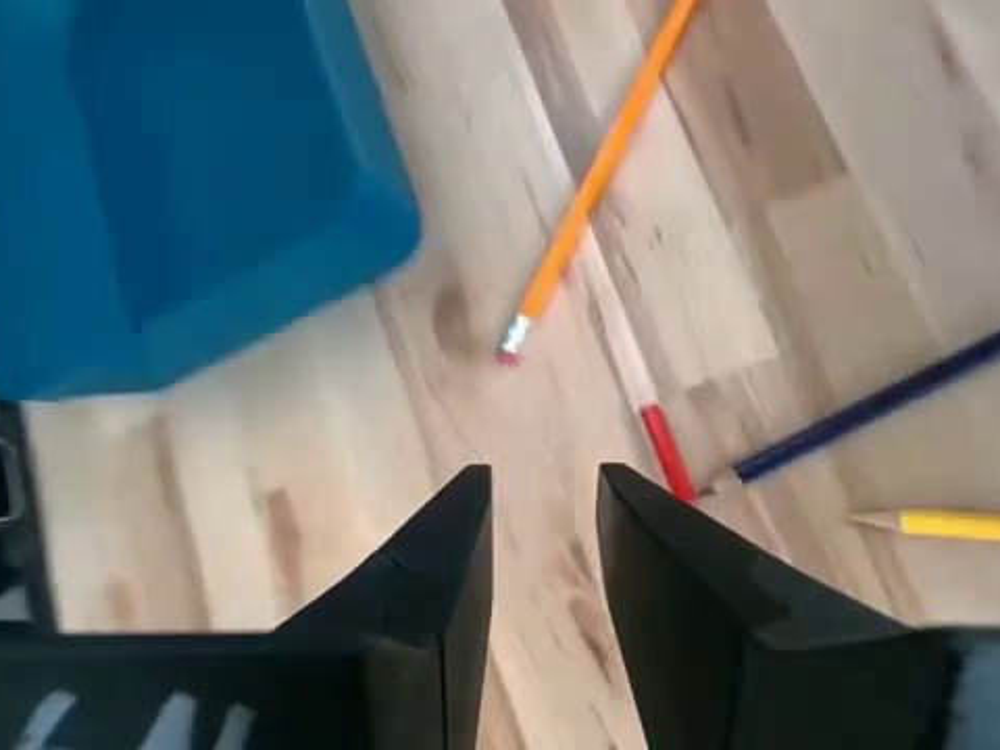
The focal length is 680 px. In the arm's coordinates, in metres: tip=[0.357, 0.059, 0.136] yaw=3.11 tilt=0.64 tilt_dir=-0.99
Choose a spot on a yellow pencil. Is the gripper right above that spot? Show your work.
Yellow pencil: at (982, 528)
Going straight down, the gripper lands at: (678, 486)
Offset right in the image ≈ 0.090 m
Offset up in the image ≈ -0.012 m
Image right, in the arm's axes = (cos(yaw), sin(yaw)) = (cos(3.11), sin(3.11)) = (-1.000, 0.032)
Image up, in the arm's axes = (-sin(yaw), cos(yaw)) = (-0.032, -1.000)
Move = offset right × image right + offset up × image up = 0.090 × (-1.000, 0.032) + (-0.012) × (-0.032, -1.000) = (-0.090, 0.015) m
New position = tip + move = (0.357, 0.059) + (-0.090, 0.015) = (0.267, 0.074) m
Distance to move = √((-0.090)² + 0.015²) = 0.091 m
Lined up (within 0.02 m)? 0.091 ≥ 0.02, so no
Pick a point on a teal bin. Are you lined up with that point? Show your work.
Teal bin: at (186, 190)
Going straight down, the gripper lands at: (678, 486)
Offset right in the image ≈ -0.234 m
Offset up in the image ≈ 0.146 m
Image right, in the arm's axes = (cos(yaw), sin(yaw)) = (cos(3.11), sin(3.11)) = (-1.000, 0.032)
Image up, in the arm's axes = (-sin(yaw), cos(yaw)) = (-0.032, -1.000)
Move = offset right × image right + offset up × image up = -0.234 × (-1.000, 0.032) + 0.146 × (-0.032, -1.000) = (0.229, -0.153) m
New position = tip + move = (0.357, 0.059) + (0.229, -0.153) = (0.586, -0.094) m
Distance to move = √(0.229² + (-0.153)²) = 0.275 m
Lined up (within 0.02 m)? 0.275 ≥ 0.02, so no
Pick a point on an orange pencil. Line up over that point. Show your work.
Orange pencil: at (644, 90)
Going straight down, the gripper lands at: (678, 486)
Offset right in the image ≈ -0.006 m
Offset up in the image ≈ 0.149 m
Image right, in the arm's axes = (cos(yaw), sin(yaw)) = (cos(3.11), sin(3.11)) = (-1.000, 0.032)
Image up, in the arm's axes = (-sin(yaw), cos(yaw)) = (-0.032, -1.000)
Move = offset right × image right + offset up × image up = -0.006 × (-1.000, 0.032) + 0.149 × (-0.032, -1.000) = (0.001, -0.149) m
New position = tip + move = (0.357, 0.059) + (0.001, -0.149) = (0.358, -0.090) m
Distance to move = √(0.001² + (-0.149)²) = 0.149 m
Already lined up (within 0.02 m)? 0.149 ≥ 0.02, so no
